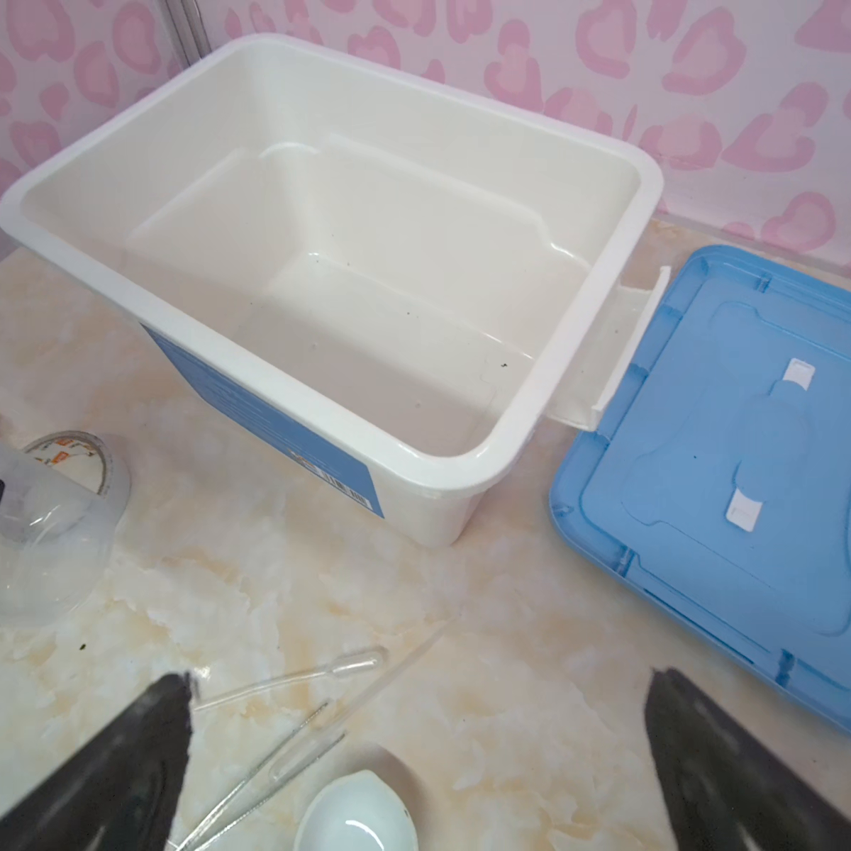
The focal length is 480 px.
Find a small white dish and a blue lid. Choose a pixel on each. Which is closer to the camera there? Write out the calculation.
Small white dish: pixel (357, 817), depth: about 26.0 cm
Blue lid: pixel (773, 480), depth: about 35.3 cm
Compare the depths: 26.0 < 35.3
Closer: small white dish
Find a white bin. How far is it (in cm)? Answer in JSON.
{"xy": [362, 240], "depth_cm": 43.4}
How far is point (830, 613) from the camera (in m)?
0.308
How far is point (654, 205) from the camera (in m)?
0.251
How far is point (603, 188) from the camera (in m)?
0.288
